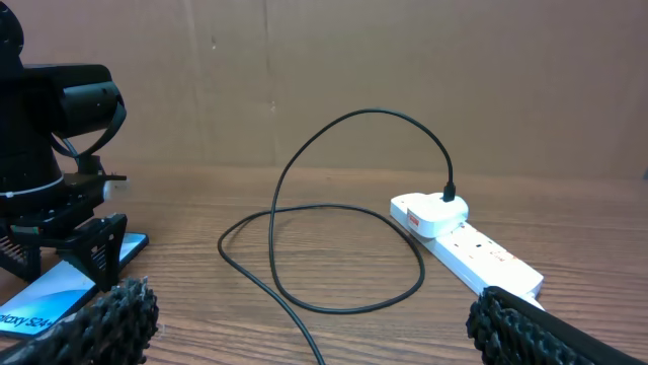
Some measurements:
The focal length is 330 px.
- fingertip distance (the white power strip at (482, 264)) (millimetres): 303
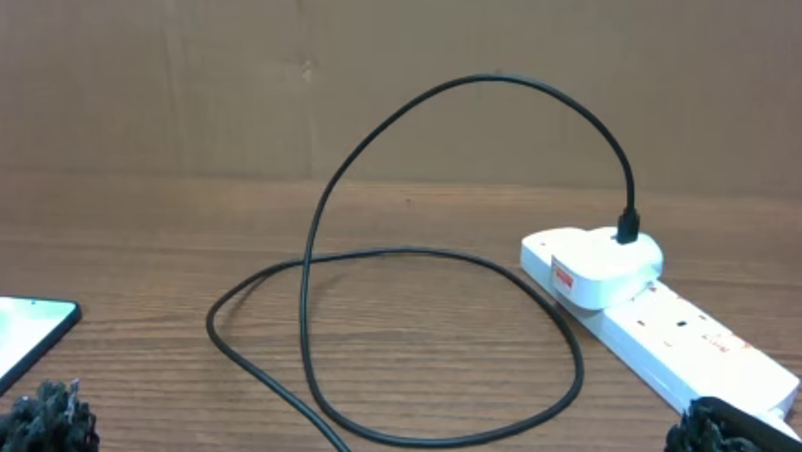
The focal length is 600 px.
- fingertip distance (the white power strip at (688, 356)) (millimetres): 303
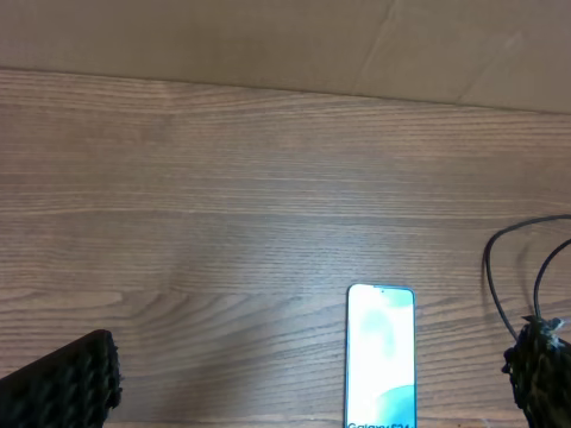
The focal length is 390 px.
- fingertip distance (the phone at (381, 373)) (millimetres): 350
